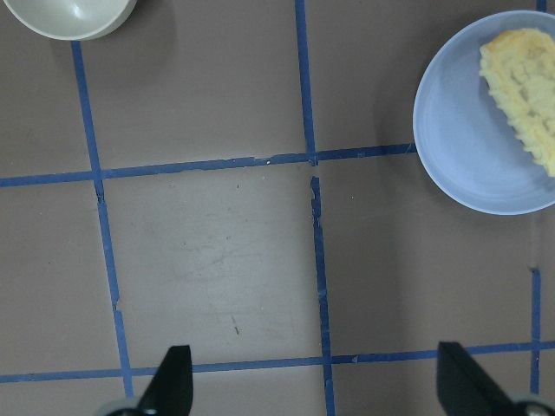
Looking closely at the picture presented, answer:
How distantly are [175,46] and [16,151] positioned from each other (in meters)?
0.213

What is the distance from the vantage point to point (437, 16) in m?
0.414

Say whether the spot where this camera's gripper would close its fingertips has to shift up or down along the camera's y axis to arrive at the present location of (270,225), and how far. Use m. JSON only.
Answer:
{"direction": "up", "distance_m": 0.039}

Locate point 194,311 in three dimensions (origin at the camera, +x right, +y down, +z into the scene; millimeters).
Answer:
(-99, 119, 468)

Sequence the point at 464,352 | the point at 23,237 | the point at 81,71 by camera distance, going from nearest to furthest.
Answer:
the point at 464,352
the point at 81,71
the point at 23,237

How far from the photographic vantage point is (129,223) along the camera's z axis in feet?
1.487

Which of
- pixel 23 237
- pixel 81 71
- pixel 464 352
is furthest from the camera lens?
pixel 23 237

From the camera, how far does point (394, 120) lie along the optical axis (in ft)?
1.409

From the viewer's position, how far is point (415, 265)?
0.452 metres

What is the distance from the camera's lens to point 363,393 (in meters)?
0.478

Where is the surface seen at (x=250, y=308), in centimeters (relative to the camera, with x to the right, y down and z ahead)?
(-3.4, 11.4, 46.5)

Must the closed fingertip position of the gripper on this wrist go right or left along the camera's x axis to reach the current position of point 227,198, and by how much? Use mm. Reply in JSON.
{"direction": "left", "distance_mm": 70}

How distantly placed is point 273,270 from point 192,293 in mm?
97

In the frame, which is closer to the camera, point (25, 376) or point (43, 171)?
point (43, 171)

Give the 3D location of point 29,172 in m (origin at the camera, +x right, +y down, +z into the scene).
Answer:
(-0.279, -0.041, 0.448)

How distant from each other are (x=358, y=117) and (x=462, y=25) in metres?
0.141

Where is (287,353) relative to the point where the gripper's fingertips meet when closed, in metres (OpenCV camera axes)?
(-0.003, 0.111, 0.312)

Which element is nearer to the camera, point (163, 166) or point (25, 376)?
point (163, 166)

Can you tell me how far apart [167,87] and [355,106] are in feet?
0.658

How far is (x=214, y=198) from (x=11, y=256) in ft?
0.810

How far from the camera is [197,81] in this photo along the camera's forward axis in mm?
428

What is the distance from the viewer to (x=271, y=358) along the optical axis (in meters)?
0.474

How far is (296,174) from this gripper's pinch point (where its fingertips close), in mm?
295

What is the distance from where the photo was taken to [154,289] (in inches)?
18.29

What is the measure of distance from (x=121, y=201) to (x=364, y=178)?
0.887 feet

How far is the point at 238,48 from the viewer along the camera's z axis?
1.381ft

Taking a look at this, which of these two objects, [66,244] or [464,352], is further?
[66,244]
